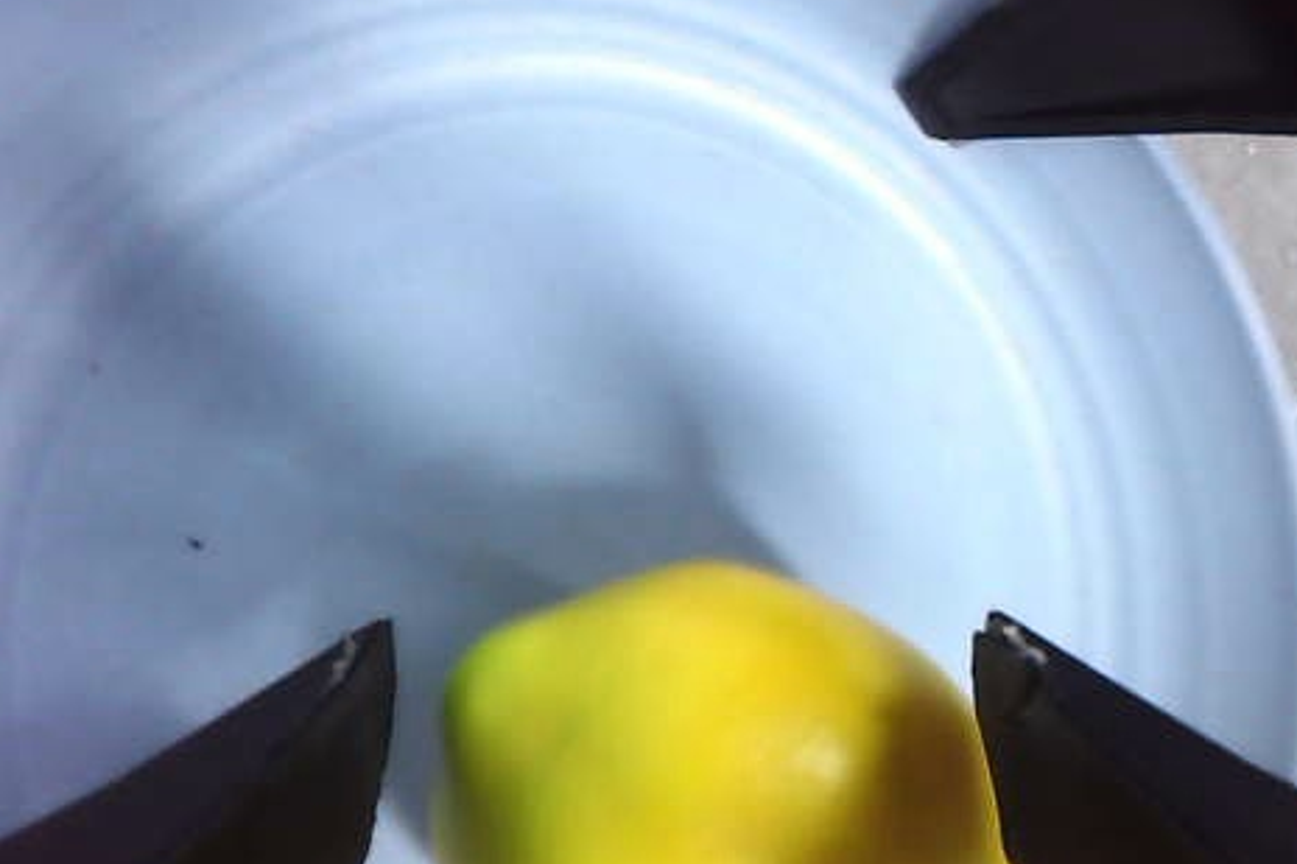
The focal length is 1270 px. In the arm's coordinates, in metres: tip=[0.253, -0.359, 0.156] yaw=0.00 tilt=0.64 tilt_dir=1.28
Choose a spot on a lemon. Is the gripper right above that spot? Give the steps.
Lemon: pixel (739, 837)
Where the gripper would land: (689, 661)
Error right in the image ≈ 0.004 m
Error up in the image ≈ -0.017 m
Image right, in the arm's axes = (cos(yaw), sin(yaw)) = (cos(0.00), sin(0.00)) = (1.000, 0.000)
Image up, in the arm's axes = (-sin(yaw), cos(yaw)) = (0.000, 1.000)
Move = error right × image right + error up × image up = 0.004 × (1.000, 0.000) + (-0.017) × (0.000, 1.000) = (0.004, -0.017) m
New position = tip + move = (0.253, -0.359) + (0.004, -0.017) = (0.257, -0.376) m
Distance to move = √(0.004² + (-0.017)²) = 0.017 m
Lined up (within 0.02 m)? 0.017 < 0.02, so yes
